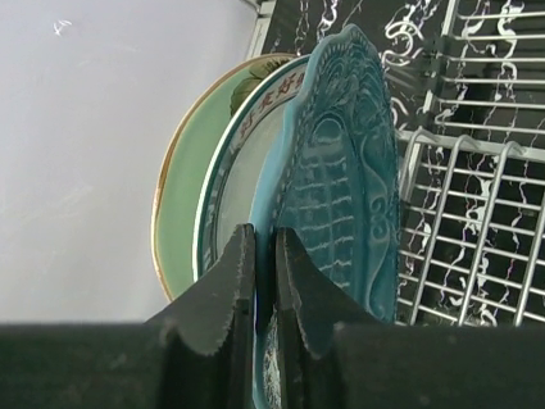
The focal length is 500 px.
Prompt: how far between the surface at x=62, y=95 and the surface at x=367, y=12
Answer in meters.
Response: 0.428 m

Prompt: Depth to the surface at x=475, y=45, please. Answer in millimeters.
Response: Around 557 mm.

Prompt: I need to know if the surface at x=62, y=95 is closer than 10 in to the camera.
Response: No.

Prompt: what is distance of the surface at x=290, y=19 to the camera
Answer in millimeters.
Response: 759 mm, roughly.

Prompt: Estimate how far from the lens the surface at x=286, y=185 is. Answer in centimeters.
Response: 15.0 cm.

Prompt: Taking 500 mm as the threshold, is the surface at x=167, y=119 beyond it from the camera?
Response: Yes.

